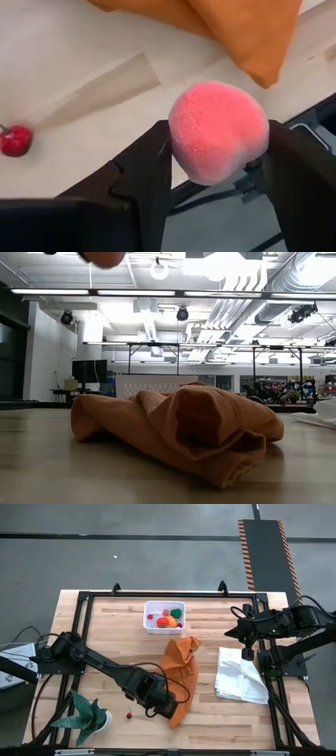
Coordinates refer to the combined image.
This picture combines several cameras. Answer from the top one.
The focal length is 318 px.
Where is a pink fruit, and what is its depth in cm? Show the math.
Location: (218, 131)
Opposite edges: (188, 89), (242, 168)
Apparent size = √((242 - 188)² + (168 - 89)²) = 96 px
Physical size ≈ 3.1 cm
Depth = focal length · physical size / apparent size = 318 · 3.1 / 96 = 10.3 cm
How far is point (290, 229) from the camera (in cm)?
8.2
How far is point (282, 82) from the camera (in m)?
0.289
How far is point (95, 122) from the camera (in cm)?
25.2
